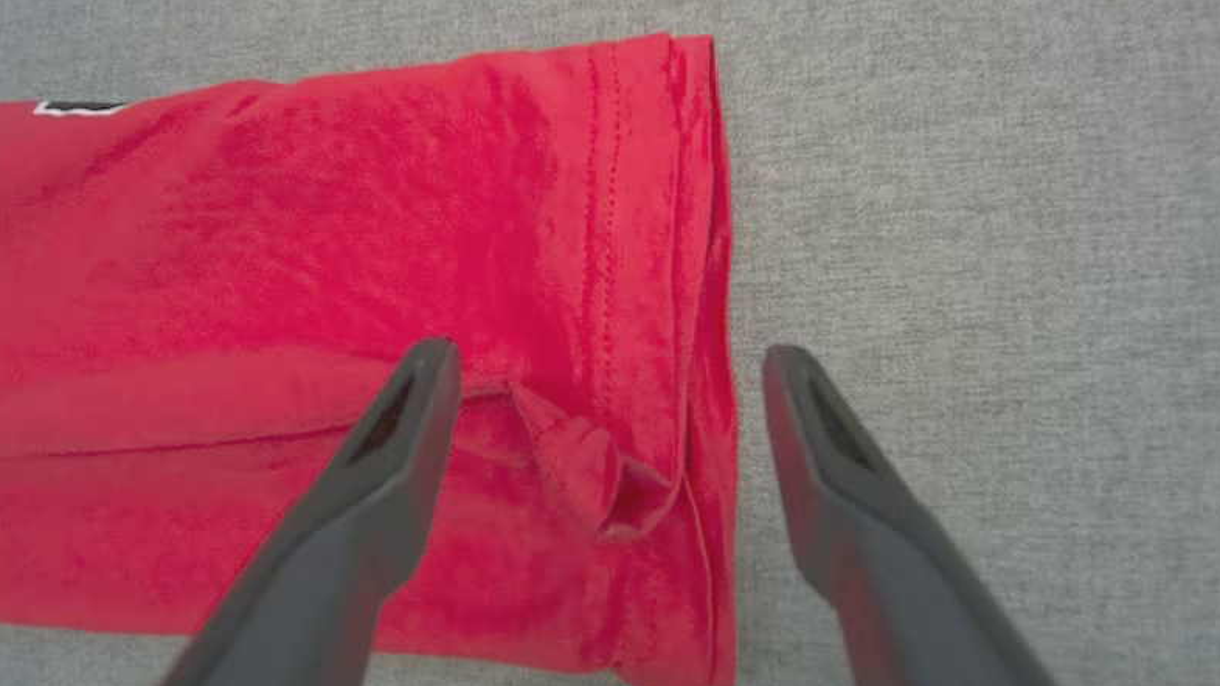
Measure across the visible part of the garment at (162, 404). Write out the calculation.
Actual span ≈ 13.0 cm
Opposite edges: (162, 98), (162, 630)
Apparent span = 630 - 98 = 532 px
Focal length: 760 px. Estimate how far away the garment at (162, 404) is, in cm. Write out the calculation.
Depth = focal length * actual span / apparent span = 760 * 13.0 / 532 = 18.6 cm
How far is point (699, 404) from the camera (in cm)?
15.4
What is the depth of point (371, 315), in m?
0.176
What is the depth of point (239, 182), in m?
0.182
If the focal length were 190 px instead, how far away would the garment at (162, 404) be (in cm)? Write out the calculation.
Depth = focal length * actual span / apparent span = 190 * 13.0 / 532 = 4.6 cm
